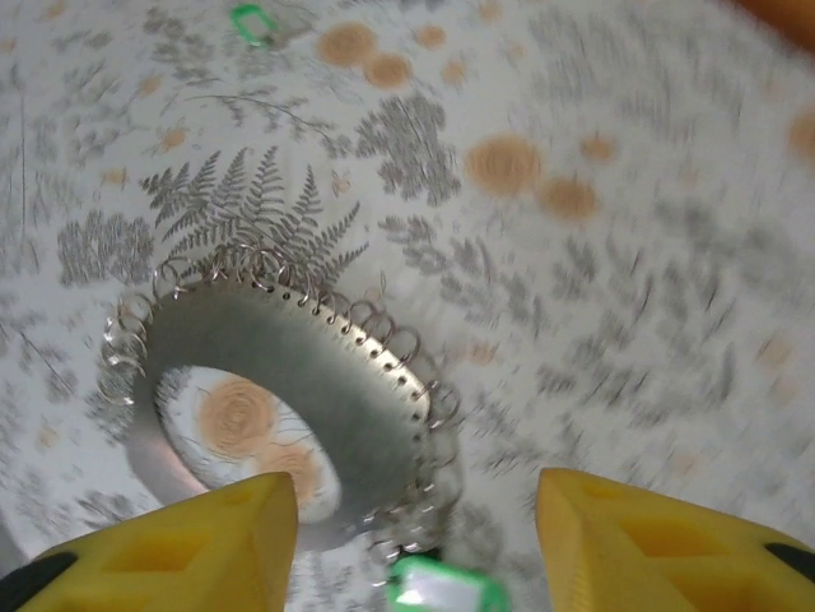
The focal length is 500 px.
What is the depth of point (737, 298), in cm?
23.3
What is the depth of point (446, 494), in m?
0.217
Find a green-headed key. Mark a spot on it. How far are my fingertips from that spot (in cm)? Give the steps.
Where the fingertips would meet: at (417, 495), depth ≈ 9.3 cm
Green-headed key: at (439, 590), depth ≈ 20.2 cm
Ahead = object depth − fingertip depth = 20.2 − 9.3 = 10.9 cm
Right of the fingertips ≈ 1.1 cm
Down from the fingertips ≈ 8.1 cm
Distance = √(ahead² + right² + down²) = √(10.9² + 1.1² + 8.1²) = 13.6 cm
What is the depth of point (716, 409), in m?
0.216
